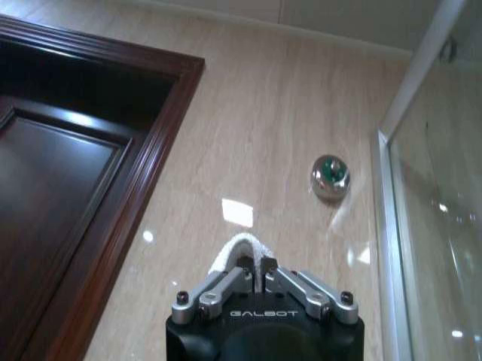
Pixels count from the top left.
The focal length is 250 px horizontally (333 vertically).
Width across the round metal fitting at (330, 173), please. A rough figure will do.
9 cm
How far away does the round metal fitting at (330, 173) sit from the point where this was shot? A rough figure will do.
56 cm
